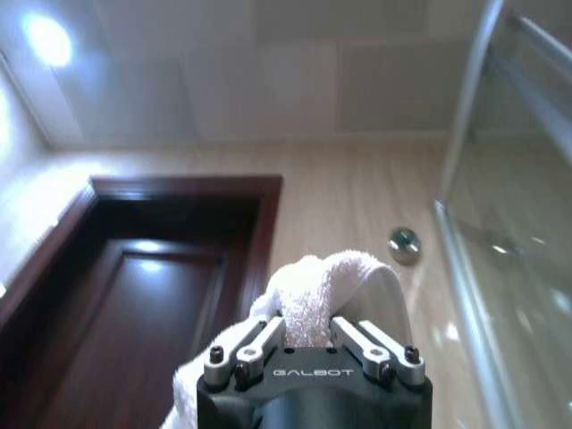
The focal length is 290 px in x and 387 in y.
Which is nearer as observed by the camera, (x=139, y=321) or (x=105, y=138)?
(x=139, y=321)

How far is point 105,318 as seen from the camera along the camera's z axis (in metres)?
1.008

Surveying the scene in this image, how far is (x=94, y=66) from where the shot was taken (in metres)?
1.301

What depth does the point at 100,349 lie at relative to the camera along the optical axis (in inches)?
36.90

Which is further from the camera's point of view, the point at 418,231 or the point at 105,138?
the point at 105,138

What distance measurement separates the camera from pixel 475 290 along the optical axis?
30.22 inches

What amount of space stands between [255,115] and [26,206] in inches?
42.79

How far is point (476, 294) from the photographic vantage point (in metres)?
0.761

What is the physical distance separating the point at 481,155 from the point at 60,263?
1.419 meters

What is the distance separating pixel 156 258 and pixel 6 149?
962mm

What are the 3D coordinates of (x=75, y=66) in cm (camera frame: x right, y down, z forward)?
(-97.3, -53.2, 131.5)

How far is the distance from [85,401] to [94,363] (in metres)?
0.093

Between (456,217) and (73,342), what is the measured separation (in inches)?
50.93

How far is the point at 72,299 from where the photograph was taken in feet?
3.498

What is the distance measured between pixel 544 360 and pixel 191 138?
1404mm

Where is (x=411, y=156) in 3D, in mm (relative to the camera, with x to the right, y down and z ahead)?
(516, -202, 1201)

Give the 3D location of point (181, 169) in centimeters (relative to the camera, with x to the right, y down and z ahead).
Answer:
(-48.0, -17.6, 130.9)

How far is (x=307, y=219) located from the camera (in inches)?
41.35

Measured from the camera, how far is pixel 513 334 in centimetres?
66.8

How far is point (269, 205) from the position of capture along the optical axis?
1.086m
